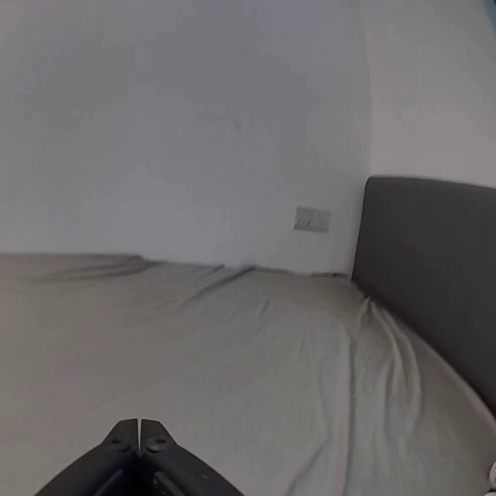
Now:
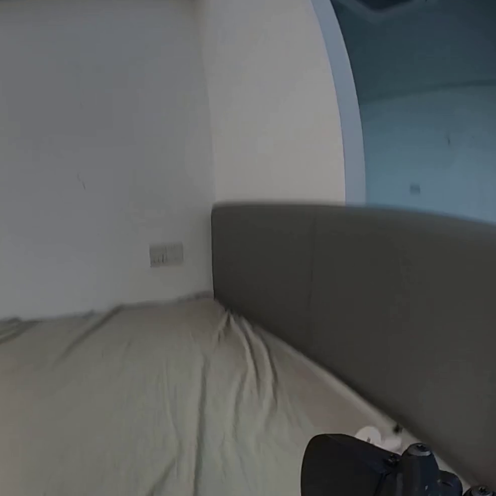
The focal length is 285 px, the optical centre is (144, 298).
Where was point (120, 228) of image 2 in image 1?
[269, 182]
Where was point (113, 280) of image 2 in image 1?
[251, 237]
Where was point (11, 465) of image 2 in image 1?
[116, 406]
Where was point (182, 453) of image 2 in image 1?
[332, 437]
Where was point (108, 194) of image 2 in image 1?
[261, 143]
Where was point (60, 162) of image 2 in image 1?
[212, 101]
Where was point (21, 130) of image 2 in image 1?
[172, 64]
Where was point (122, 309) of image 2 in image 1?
[254, 270]
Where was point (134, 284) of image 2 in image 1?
[272, 247]
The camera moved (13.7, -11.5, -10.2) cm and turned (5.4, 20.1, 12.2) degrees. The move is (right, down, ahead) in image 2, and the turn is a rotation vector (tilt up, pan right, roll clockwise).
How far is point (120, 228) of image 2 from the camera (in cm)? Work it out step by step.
In image 1: (269, 182)
Lens distortion: too large to triangulate
Estimated depth ≈ 136.4 cm
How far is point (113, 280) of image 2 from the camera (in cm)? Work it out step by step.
In image 1: (251, 237)
Lens distortion: too large to triangulate
Estimated depth ≈ 143.1 cm
